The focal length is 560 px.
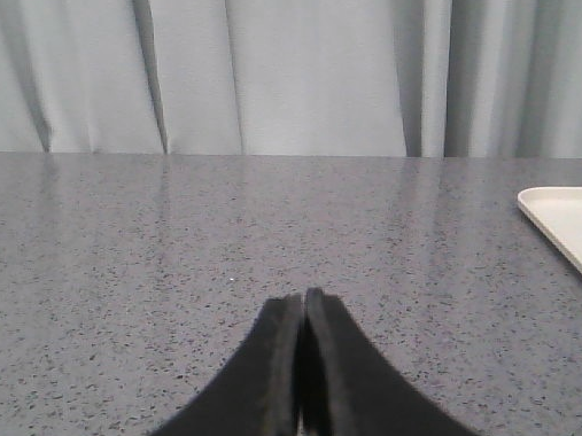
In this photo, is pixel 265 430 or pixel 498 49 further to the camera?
pixel 498 49

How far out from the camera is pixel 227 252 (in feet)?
1.31

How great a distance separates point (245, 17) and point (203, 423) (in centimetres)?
59.5

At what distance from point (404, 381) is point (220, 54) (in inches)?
22.62

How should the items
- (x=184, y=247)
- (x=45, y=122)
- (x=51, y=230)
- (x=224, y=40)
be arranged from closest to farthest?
(x=184, y=247), (x=51, y=230), (x=224, y=40), (x=45, y=122)

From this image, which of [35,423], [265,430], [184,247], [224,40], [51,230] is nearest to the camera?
[265,430]

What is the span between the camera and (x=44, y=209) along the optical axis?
49.1 cm

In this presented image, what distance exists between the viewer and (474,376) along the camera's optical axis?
26.7 cm

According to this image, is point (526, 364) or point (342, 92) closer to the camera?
point (526, 364)

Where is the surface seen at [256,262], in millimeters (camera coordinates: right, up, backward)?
(-24, -30, -387)

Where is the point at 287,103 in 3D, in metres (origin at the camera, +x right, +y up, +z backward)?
(-0.004, 0.130, -0.639)

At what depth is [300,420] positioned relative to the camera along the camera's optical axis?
0.352 feet

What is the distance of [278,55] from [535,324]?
42.0 cm

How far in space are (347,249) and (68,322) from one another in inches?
7.47

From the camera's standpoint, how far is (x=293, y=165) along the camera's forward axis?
61.6cm

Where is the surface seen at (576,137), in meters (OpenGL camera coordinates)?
(0.325, 0.092, -0.637)

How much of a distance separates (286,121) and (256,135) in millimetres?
40

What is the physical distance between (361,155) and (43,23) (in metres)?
0.38

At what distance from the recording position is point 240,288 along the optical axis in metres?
0.35

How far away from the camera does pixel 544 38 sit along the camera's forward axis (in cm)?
62.7

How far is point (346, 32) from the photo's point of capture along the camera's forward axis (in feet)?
1.97

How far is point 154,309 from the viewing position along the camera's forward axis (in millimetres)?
327

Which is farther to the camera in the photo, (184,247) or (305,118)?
(305,118)
